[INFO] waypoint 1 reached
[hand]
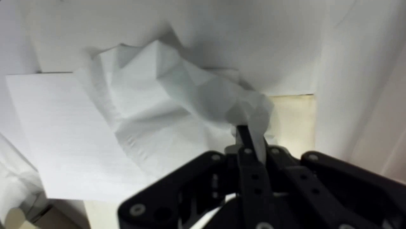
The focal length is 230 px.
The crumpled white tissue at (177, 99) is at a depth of 17.0 centimeters.
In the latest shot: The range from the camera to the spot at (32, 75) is 20.6 centimeters.
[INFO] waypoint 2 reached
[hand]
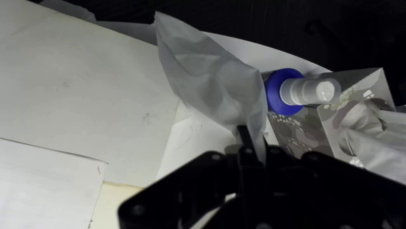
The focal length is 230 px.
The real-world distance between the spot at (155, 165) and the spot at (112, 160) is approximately 5.4 centimeters.
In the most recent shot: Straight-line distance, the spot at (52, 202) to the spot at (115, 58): 18.4 centimeters.
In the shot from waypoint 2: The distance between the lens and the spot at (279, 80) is 23.8 centimeters.
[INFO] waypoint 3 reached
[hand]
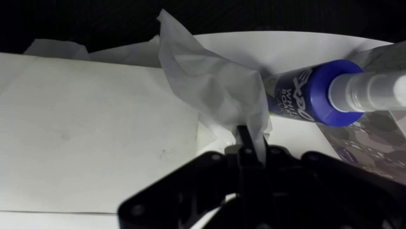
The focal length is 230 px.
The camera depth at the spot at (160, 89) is 23.8 centimeters.
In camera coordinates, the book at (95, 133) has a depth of 23.1 centimeters.
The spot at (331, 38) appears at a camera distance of 30.7 centimeters.
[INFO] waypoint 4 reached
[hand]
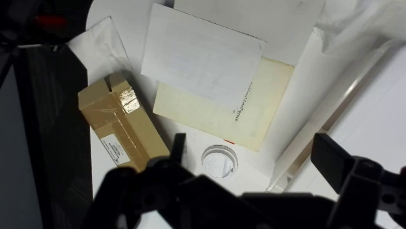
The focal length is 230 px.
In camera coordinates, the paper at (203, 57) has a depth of 43.4 centimeters.
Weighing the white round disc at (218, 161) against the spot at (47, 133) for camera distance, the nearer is the white round disc at (218, 161).
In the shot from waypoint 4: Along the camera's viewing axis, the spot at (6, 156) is 146.0 centimeters out.
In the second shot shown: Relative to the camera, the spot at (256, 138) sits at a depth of 14.7 centimeters.
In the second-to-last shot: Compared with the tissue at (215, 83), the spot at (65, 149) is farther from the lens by 6.0 centimeters.
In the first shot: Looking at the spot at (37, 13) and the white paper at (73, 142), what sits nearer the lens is the spot at (37, 13).
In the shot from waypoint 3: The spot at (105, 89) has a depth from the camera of 23.0 centimeters.
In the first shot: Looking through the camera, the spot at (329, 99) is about 19.7 centimeters away.
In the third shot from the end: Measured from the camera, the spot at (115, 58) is 27.6 centimeters away.
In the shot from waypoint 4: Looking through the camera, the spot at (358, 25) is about 39.6 centimeters away.
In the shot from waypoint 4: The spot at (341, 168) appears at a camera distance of 12.8 centimeters.
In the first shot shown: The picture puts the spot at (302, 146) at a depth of 19.7 centimeters.
